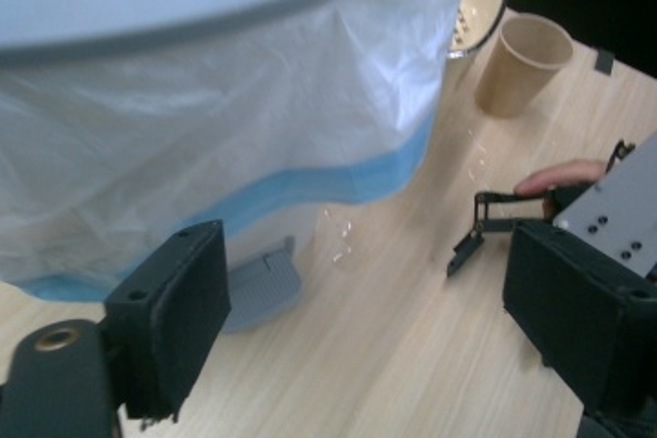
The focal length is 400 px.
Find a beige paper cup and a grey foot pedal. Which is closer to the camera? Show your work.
Beige paper cup: pixel (515, 79), depth ≈ 37.4 cm
Grey foot pedal: pixel (265, 281), depth ≈ 28.0 cm
Depths: 28.0 < 37.4
Closer: grey foot pedal
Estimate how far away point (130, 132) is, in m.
0.10
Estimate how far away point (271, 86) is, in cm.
11.4
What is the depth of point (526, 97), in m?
0.39
